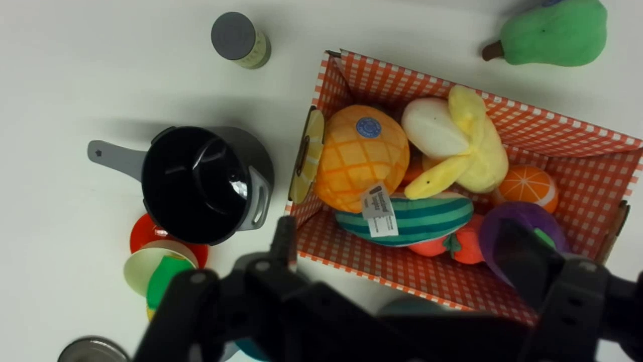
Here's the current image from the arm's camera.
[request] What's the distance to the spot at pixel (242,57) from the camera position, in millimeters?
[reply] It's roughly 344 millimeters from the lens.
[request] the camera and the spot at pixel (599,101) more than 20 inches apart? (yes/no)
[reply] No
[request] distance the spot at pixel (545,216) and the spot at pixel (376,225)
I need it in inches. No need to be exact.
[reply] About 6 inches apart.
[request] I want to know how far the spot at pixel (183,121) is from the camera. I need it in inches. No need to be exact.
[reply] Depth: 17 inches.
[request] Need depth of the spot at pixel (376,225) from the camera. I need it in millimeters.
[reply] 252 millimeters or so.
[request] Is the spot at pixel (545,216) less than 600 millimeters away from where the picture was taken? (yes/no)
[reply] Yes
